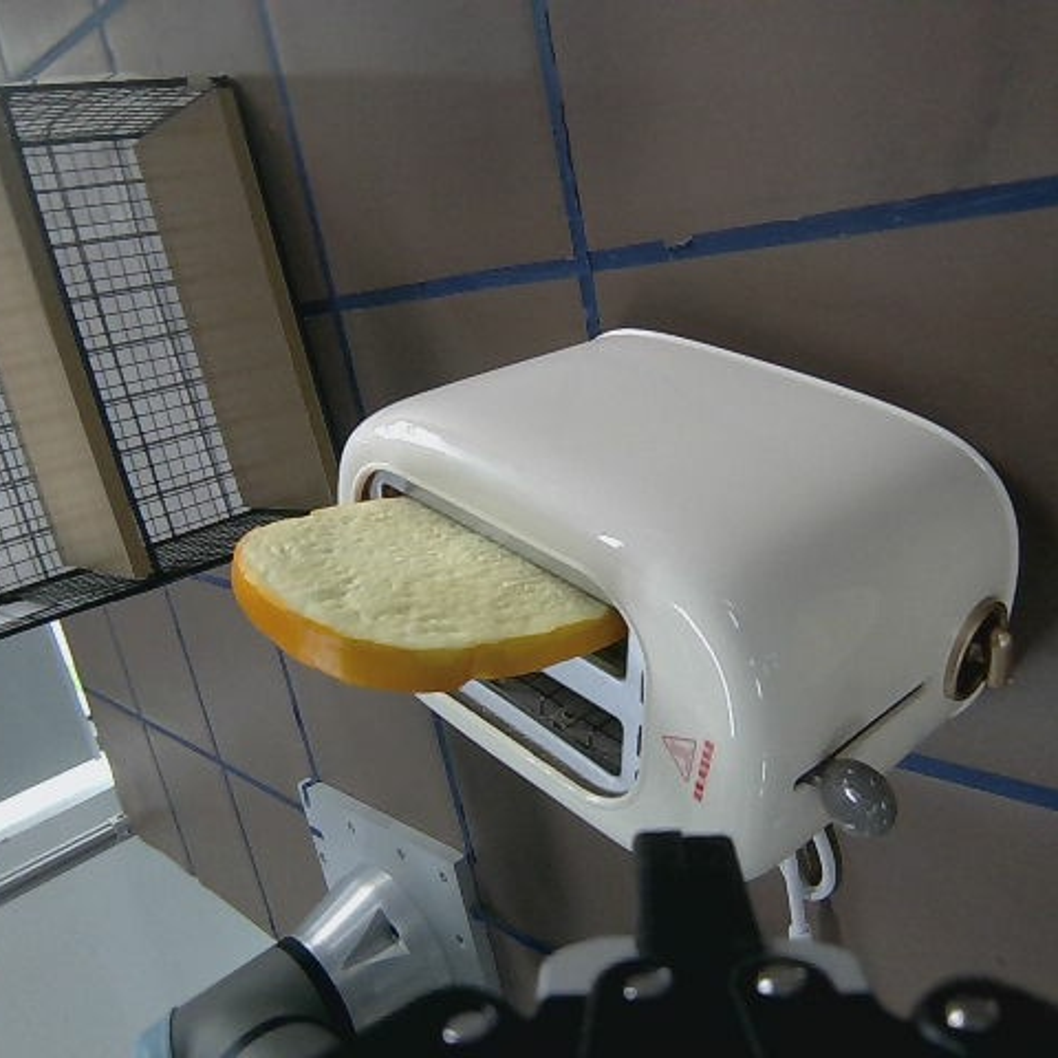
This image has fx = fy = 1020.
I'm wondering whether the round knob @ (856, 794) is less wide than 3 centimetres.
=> yes
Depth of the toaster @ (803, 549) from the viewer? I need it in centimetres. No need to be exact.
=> 30 centimetres
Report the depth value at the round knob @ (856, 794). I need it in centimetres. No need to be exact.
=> 30 centimetres
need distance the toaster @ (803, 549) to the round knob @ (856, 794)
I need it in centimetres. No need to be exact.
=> 7 centimetres
